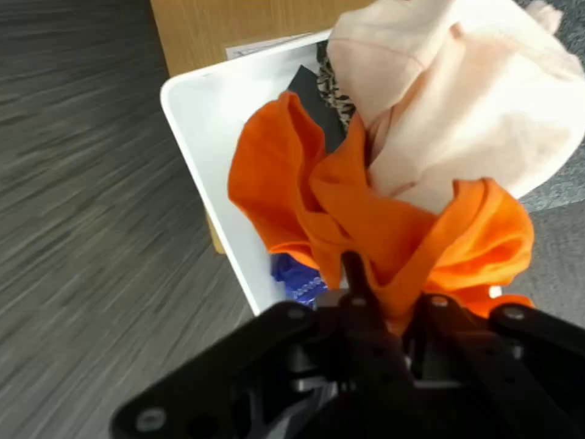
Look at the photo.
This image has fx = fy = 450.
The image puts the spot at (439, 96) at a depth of 6.7 in.
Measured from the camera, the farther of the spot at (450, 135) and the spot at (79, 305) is the spot at (79, 305).
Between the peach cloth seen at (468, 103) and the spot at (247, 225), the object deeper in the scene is the spot at (247, 225).
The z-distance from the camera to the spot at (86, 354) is 22.6 in.
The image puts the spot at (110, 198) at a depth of 25.9 in.
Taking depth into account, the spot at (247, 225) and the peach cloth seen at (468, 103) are 17.6 in apart.
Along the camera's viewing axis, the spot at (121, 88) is 28.4 in out.
